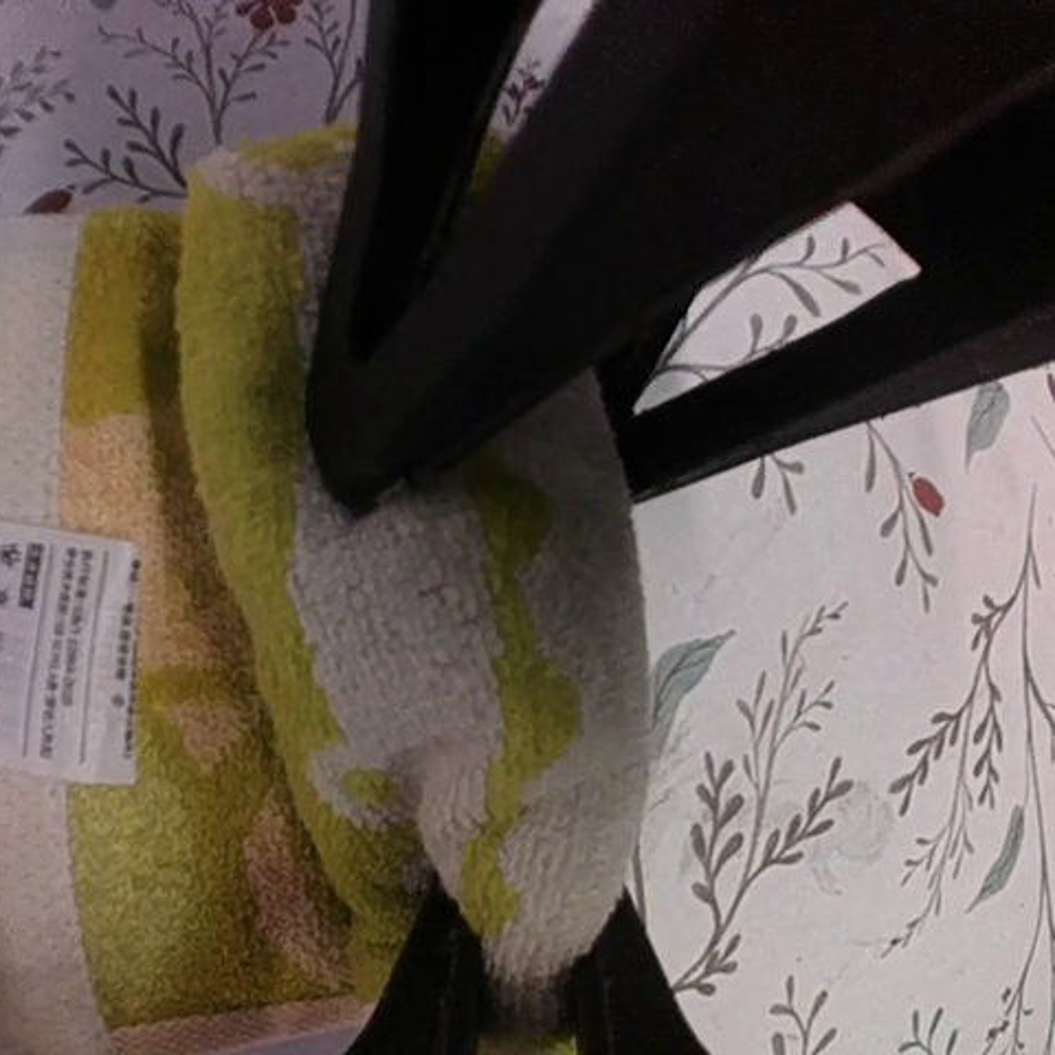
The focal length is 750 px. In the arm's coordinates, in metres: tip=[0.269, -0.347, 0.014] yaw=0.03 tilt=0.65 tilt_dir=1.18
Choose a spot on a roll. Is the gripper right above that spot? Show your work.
Roll: pixel (469, 662)
Going straight down, the gripper lands at: (528, 896)
Offset right in the image ~ -0.013 m
Offset up in the image ~ 0.034 m
Image right, in the arm's axes = (cos(yaw), sin(yaw)) = (cos(0.03), sin(0.03)) = (1.000, 0.030)
Image up, in the arm's axes = (-sin(yaw), cos(yaw)) = (-0.030, 1.000)
Move = offset right * image right + offset up * image up = -0.013 * (1.000, 0.030) + 0.034 * (-0.030, 1.000) = (-0.014, 0.034) m
Target = tip + move = (0.269, -0.347) + (-0.014, 0.034) = (0.255, -0.313) m
Distance to move = sqrt((-0.014)**2 + 0.034**2) = 0.037 m
Lined up (within 0.02 m)? 0.037 >= 0.02, so no
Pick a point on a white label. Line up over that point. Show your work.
White label: pixel (23, 647)
Going straight down, the gripper lands at: (528, 896)
Offset right in the image ~ -0.070 m
Offset up in the image ~ 0.033 m
Image right, in the arm's axes = (cos(yaw), sin(yaw)) = (cos(0.03), sin(0.03)) = (1.000, 0.030)
Image up, in the arm's axes = (-sin(yaw), cos(yaw)) = (-0.030, 1.000)
Move = offset right * image right + offset up * image up = -0.070 * (1.000, 0.030) + 0.033 * (-0.030, 1.000) = (-0.071, 0.031) m
Target = tip + move = (0.269, -0.347) + (-0.071, 0.031) = (0.198, -0.316) m
Distance to move = sqrt((-0.071)**2 + 0.031**2) = 0.077 m
Lined up before the move (within 0.02 m)? 0.077 >= 0.02, so no
